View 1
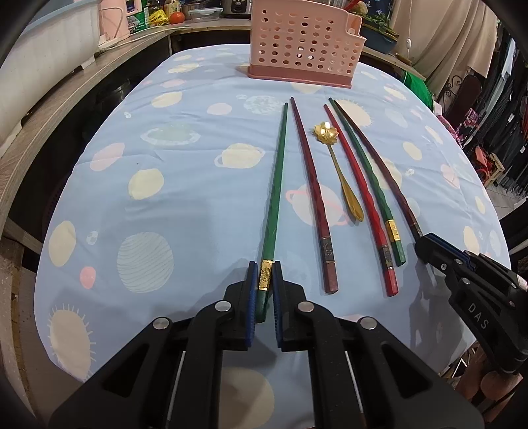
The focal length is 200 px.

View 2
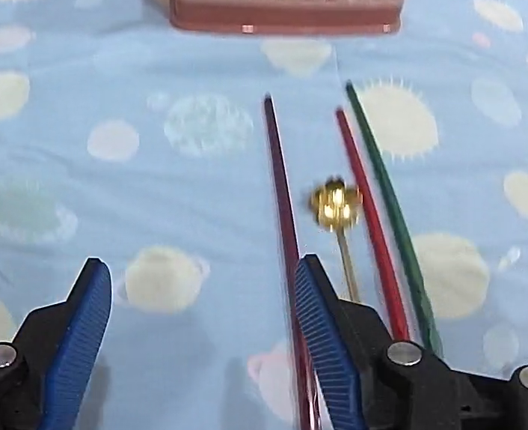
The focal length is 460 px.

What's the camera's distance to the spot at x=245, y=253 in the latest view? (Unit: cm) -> 22.3 centimeters
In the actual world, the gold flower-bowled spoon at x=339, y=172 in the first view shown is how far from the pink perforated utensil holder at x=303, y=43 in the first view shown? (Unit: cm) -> 21.7 centimeters
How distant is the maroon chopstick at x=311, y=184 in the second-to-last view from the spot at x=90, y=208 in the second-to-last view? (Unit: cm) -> 20.4 centimeters
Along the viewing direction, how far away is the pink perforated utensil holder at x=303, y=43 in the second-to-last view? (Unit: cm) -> 21.7 centimeters
